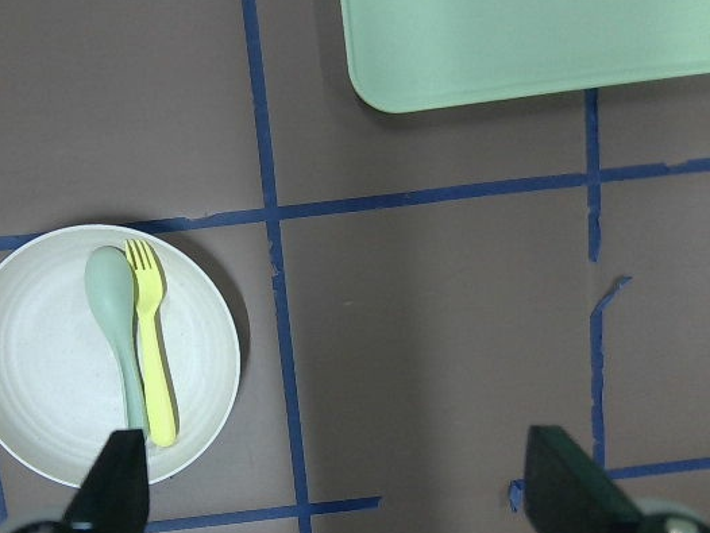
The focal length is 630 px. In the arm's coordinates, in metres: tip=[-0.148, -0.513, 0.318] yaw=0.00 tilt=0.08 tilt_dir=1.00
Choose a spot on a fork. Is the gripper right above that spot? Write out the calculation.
Fork: at (141, 257)
Where the gripper would land: (297, 283)
Error right in the image ≈ -0.111 m
Error up in the image ≈ 0.024 m
Image right, in the arm's axes = (cos(yaw), sin(yaw)) = (cos(0.00), sin(0.00)) = (1.000, 0.000)
Image up, in the arm's axes = (-sin(yaw), cos(yaw)) = (0.000, 1.000)
Move = error right · image right + error up · image up = -0.111 · (1.000, 0.000) + 0.024 · (0.000, 1.000) = (-0.111, 0.024) m
New position = tip + move = (-0.148, -0.513) + (-0.111, 0.024) = (-0.259, -0.489) m
Length of the move = √((-0.111)² + 0.024²) = 0.114 m
Lined up (within 0.02 m)? 0.114 ≥ 0.02, so no
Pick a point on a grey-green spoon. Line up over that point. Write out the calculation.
Grey-green spoon: at (108, 270)
Where the gripper would land: (297, 283)
Error right in the image ≈ -0.135 m
Error up in the image ≈ 0.015 m
Image right, in the arm's axes = (cos(yaw), sin(yaw)) = (cos(0.00), sin(0.00)) = (1.000, 0.000)
Image up, in the arm's axes = (-sin(yaw), cos(yaw)) = (0.000, 1.000)
Move = error right · image right + error up · image up = -0.135 · (1.000, 0.000) + 0.015 · (0.000, 1.000) = (-0.135, 0.015) m
New position = tip + move = (-0.148, -0.513) + (-0.135, 0.015) = (-0.283, -0.498) m
Length of the move = √((-0.135)² + 0.015²) = 0.136 m
Already lined up (within 0.02 m)? 0.136 ≥ 0.02, so no
